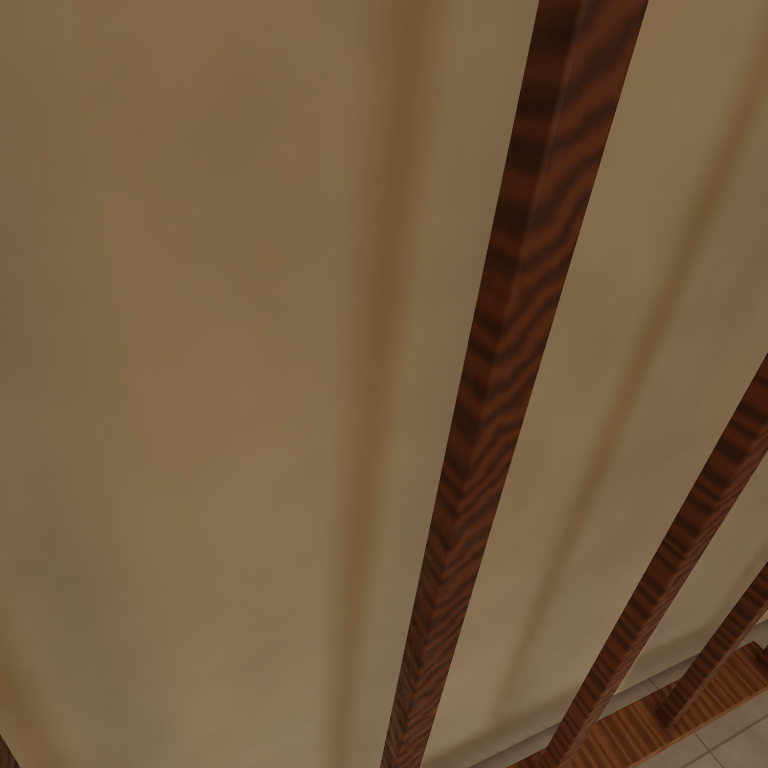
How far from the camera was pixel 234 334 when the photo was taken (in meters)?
0.614

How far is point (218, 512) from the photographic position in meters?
0.750

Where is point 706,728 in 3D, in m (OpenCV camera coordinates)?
(1.323, 1.413, 2.055)

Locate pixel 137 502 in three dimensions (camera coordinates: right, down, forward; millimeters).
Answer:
(-336, 162, 684)

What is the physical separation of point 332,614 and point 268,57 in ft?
3.065

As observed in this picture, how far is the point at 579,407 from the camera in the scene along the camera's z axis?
3.195 feet

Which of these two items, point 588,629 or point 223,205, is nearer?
point 223,205

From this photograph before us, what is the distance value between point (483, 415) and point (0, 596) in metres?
0.688

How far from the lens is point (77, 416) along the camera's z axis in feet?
1.933

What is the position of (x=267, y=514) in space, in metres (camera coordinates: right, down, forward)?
(-0.184, 0.206, 0.791)

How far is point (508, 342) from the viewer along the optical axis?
462 mm

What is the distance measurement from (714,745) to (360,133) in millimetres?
2623

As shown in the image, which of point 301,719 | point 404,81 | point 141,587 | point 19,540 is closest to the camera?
point 404,81

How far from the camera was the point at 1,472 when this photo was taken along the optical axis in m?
0.588

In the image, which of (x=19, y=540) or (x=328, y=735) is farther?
(x=328, y=735)

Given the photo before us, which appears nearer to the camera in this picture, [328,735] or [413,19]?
[413,19]

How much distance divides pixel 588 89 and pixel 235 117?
32.8 cm

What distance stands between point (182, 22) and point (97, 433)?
449mm

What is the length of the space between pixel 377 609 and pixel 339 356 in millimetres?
634

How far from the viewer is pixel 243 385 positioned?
65.6 cm

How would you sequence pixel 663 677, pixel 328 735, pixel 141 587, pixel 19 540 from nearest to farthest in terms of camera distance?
pixel 19 540 → pixel 141 587 → pixel 328 735 → pixel 663 677

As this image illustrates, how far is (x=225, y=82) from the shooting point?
47.9 centimetres

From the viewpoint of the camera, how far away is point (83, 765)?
36.82 inches
